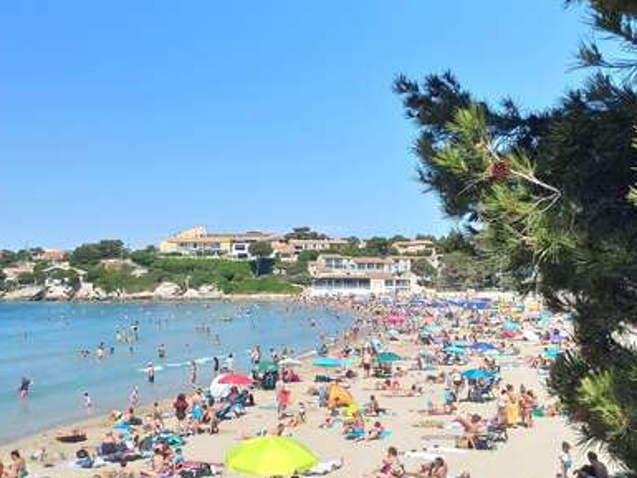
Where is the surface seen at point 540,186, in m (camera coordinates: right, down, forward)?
(1.37, -0.33, 5.38)

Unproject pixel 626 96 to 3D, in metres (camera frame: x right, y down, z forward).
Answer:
(1.93, -0.89, 5.47)

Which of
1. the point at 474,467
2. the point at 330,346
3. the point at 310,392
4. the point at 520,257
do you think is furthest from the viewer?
the point at 330,346

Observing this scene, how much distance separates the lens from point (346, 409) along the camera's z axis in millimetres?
23632

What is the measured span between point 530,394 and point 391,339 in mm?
30859

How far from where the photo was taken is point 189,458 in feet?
62.0

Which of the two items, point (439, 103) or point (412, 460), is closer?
point (439, 103)

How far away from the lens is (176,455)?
60.0ft

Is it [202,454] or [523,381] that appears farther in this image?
[523,381]

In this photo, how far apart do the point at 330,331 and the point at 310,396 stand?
3866 centimetres

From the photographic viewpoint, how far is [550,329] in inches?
2014

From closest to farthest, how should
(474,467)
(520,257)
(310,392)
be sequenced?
(520,257)
(474,467)
(310,392)

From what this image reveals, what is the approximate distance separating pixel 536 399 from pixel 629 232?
2179 centimetres

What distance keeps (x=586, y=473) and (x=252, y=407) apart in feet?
50.4

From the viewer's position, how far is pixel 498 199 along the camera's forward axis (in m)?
4.98

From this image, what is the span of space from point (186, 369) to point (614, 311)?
126 ft

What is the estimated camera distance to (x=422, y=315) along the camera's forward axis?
77.3 m

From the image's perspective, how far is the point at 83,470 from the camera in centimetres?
1801

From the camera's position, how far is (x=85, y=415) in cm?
2878

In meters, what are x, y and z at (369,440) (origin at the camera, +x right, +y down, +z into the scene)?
(1.21, 4.79, 20.43)

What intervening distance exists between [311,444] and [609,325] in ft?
50.7

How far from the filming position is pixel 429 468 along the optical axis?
15539 mm
